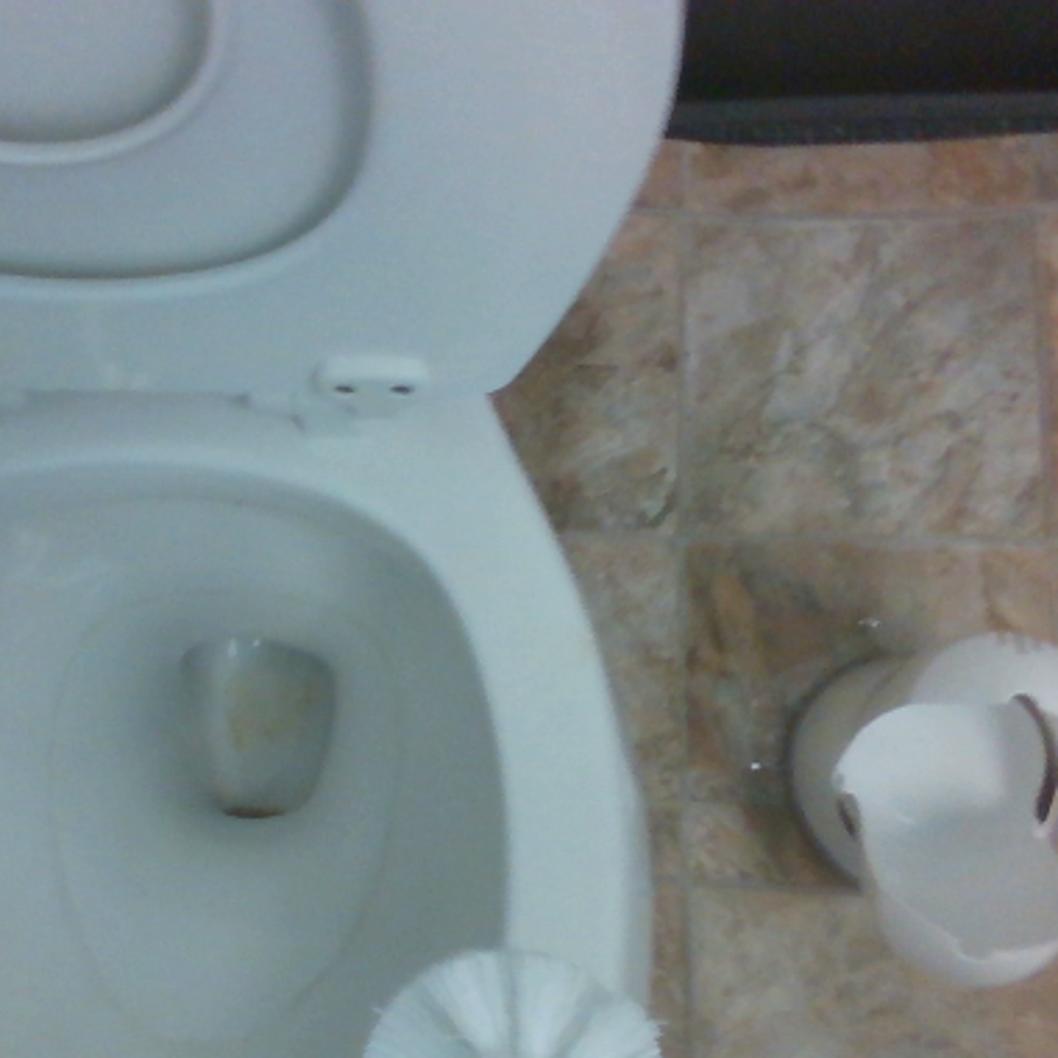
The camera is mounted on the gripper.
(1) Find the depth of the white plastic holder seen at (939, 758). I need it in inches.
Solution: 31.5
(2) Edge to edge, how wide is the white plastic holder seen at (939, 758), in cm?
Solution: 13.4
